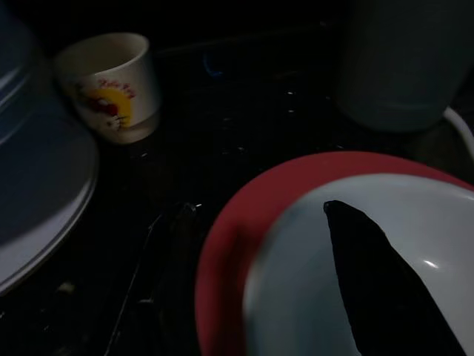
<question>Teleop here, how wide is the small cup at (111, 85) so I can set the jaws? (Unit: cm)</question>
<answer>about 7 cm</answer>
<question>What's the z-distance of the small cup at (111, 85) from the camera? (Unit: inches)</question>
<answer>about 10 in</answer>
